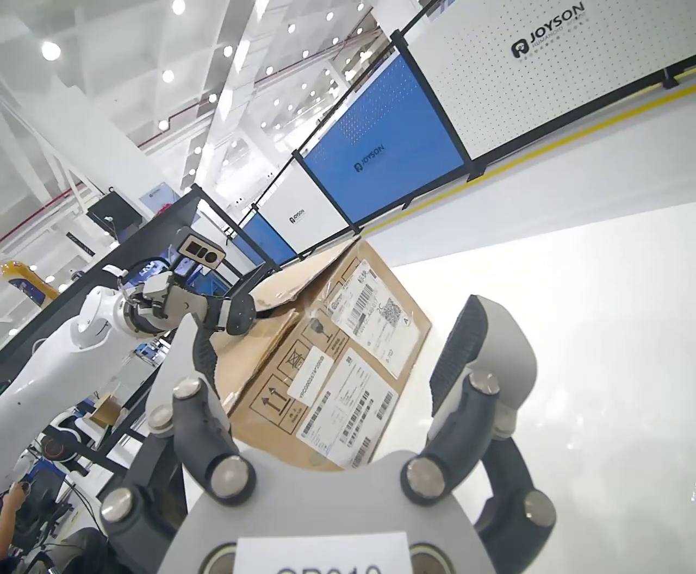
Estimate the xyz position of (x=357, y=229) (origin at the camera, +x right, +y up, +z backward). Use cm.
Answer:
(19.9, 69.9, -335.4)

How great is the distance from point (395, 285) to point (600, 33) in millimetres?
2115

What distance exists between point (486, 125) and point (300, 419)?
92.21 inches

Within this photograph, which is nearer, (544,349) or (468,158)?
(544,349)

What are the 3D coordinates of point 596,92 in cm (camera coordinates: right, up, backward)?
(152.9, 115.7, -139.7)

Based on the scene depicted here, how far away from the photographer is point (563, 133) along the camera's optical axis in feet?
5.268

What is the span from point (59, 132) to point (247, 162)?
113.49 inches

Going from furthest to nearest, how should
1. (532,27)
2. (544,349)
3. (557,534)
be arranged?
1. (532,27)
2. (544,349)
3. (557,534)

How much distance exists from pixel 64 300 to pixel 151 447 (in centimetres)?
86.1

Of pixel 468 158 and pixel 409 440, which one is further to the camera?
pixel 468 158

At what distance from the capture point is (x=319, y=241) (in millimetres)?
3900

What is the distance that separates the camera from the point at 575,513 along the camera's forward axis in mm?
151

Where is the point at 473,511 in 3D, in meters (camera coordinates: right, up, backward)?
(0.101, -0.171, -0.192)

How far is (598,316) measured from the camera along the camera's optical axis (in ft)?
0.726

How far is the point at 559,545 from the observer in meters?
0.145

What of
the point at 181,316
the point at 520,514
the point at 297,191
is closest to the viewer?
the point at 520,514

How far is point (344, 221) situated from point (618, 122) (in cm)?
254.5

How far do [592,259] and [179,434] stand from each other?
14.50 inches

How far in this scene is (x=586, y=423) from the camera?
179 millimetres

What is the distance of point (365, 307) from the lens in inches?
11.62

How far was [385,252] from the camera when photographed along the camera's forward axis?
228.1 centimetres

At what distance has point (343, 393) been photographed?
0.874 ft

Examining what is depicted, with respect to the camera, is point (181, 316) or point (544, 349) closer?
point (544, 349)
